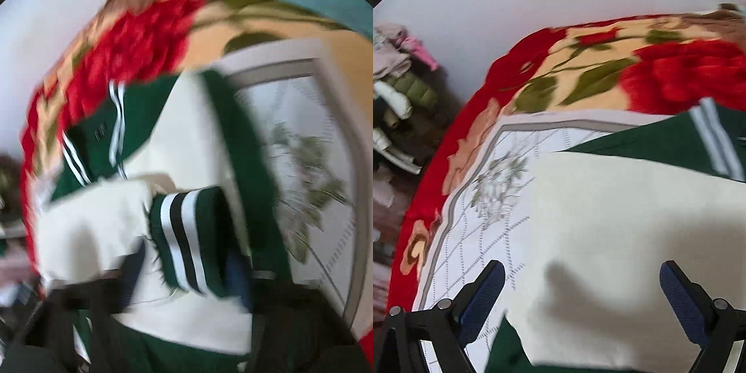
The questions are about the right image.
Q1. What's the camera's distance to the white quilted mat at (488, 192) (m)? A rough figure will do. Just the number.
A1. 0.34

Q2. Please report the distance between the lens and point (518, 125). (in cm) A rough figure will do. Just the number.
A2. 41

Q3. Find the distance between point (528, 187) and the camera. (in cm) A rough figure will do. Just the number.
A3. 30

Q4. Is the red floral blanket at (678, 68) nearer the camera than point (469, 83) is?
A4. Yep.

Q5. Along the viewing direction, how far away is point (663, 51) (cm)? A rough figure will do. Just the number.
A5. 36

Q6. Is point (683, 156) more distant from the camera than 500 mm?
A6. Nope.

